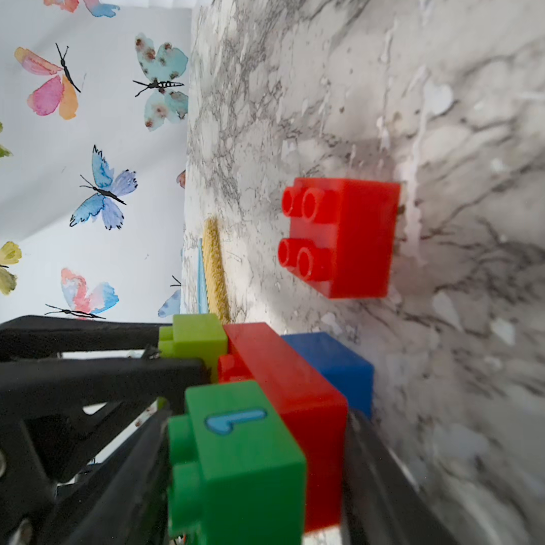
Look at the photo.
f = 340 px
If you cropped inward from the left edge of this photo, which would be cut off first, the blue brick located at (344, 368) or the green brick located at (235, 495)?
the green brick
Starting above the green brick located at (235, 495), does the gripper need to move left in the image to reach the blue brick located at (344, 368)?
no
